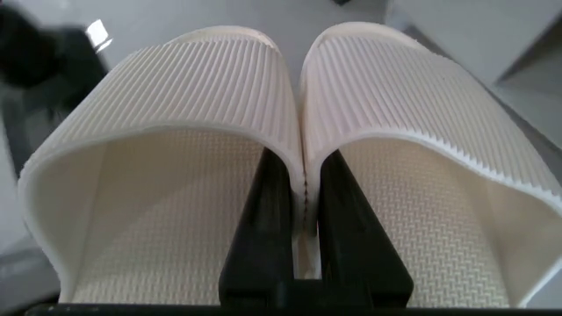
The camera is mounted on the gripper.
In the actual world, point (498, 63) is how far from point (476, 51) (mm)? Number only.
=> 60
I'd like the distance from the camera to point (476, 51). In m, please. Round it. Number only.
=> 0.49
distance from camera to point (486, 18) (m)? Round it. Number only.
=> 0.44
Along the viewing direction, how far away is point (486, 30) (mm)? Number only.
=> 454
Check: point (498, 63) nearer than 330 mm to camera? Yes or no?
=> no
